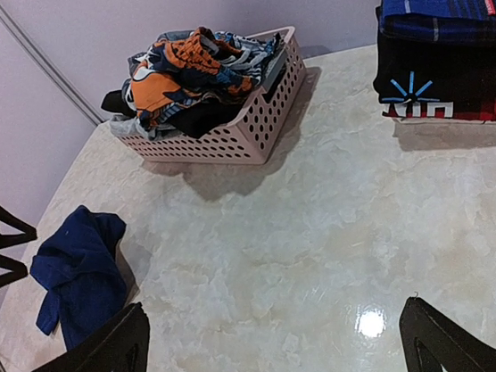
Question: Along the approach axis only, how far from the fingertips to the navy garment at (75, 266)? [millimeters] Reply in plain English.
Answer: Along where the gripper points, the separation between its tips and the navy garment at (75, 266) is 167 millimetres.

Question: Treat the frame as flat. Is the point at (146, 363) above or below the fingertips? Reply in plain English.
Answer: In the frame, the point at (146, 363) is below the fingertips.

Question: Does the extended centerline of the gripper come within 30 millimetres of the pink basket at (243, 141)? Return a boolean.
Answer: False

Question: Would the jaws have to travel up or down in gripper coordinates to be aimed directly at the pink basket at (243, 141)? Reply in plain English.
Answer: To aim directly at the pink basket at (243, 141), the end effector must shift, in its own frame, down.

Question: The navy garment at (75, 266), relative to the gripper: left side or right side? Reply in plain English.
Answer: The lateral correction needed for the navy garment at (75, 266) is to the left.

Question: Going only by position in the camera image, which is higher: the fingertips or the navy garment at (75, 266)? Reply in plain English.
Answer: The navy garment at (75, 266) is higher in the camera image.

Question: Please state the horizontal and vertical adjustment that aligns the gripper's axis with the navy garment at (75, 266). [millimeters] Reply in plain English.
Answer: Aligning the claw with the navy garment at (75, 266) in the gripper's own frame takes 242 millimetres to the left and 153 millimetres down.

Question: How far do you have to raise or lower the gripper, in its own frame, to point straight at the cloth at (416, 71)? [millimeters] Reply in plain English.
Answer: According to the wrist camera, the cloth at (416, 71) sits relative to the claw's center line at 62 millimetres up.

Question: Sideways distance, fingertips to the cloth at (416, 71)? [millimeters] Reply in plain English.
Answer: Lining my fingers up with the cloth at (416, 71) takes a sideways move of 128 millimetres to the right.

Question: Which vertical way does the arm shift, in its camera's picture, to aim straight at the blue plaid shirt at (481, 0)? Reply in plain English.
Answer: In the wrist camera frame, the gripper points at the blue plaid shirt by going up.

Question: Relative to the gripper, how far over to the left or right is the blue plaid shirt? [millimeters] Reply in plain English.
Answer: Relative to the jaws, the side-to-side position of the blue plaid shirt is 173 millimetres to the right.

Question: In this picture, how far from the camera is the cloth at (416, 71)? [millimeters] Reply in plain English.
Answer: In this image, the depth of the cloth at (416, 71) is roughly 242 millimetres.

